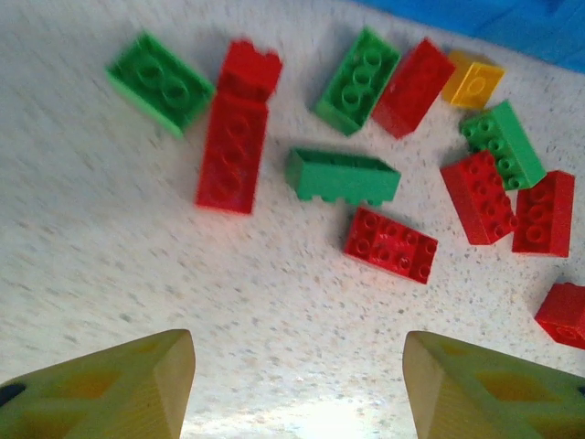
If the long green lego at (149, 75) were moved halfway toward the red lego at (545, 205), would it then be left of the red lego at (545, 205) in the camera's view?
yes
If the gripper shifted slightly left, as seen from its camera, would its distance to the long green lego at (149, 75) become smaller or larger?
smaller
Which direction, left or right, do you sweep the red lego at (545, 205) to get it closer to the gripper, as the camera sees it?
left
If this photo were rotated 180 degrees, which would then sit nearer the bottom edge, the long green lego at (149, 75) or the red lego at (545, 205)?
the long green lego
